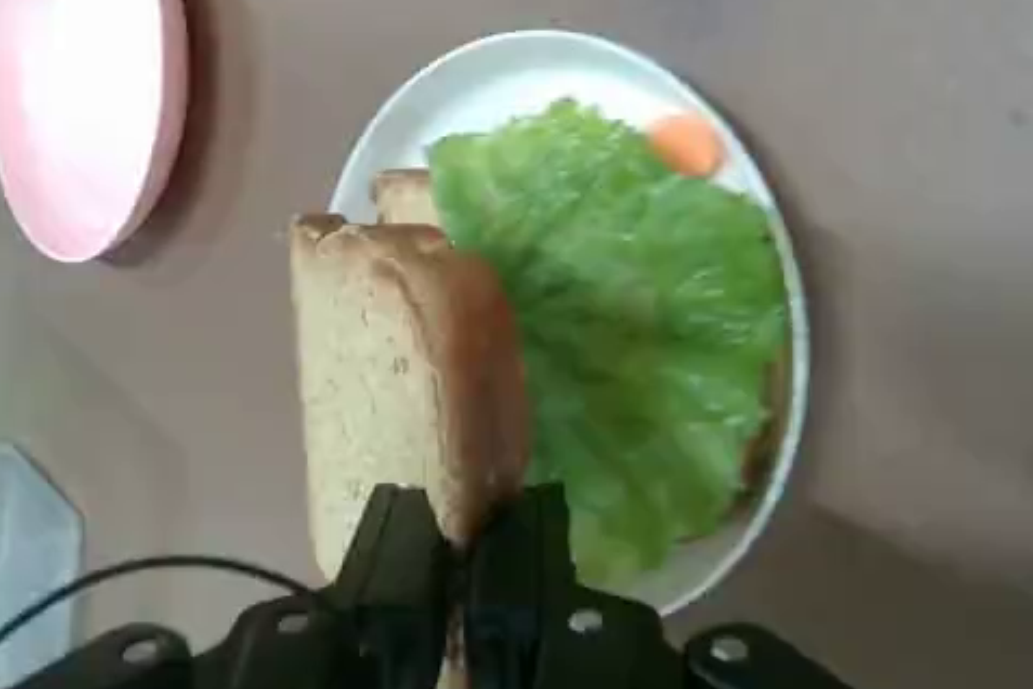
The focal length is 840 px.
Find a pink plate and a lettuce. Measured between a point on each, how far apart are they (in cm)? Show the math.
Pink plate: at (76, 63), depth: about 46.3 cm
Lettuce: at (635, 310), depth: about 20.7 cm
Offset in the image plane: about 30.2 cm
Depth offset = 46.3 - 20.7 = 25.6 cm
Total distance = sqrt(offset in the image plane^2 + depth offset^2) = sqrt(30.2^2 + 25.6^2) = 39.6 cm
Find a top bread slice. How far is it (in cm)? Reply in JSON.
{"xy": [395, 412], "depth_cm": 14.7}
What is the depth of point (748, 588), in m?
0.237
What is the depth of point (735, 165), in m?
0.220
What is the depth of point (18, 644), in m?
0.485
